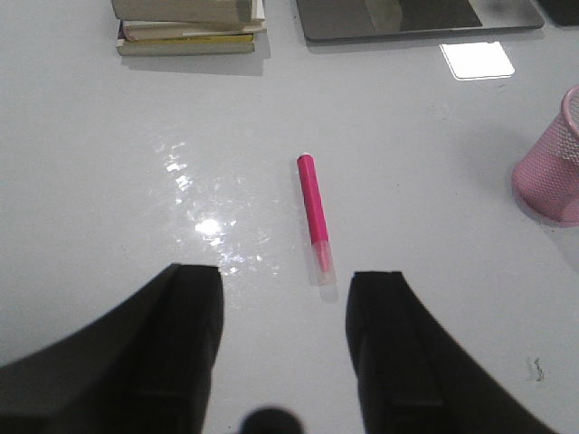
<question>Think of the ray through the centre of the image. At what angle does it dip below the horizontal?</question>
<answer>About 59°</answer>
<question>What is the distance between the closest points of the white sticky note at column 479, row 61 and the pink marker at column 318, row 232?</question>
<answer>About 220 mm</answer>
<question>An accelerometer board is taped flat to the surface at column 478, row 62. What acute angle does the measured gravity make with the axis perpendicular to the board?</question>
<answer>About 0°</answer>
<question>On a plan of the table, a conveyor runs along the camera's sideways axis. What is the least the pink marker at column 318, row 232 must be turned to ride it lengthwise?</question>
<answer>About 81°</answer>
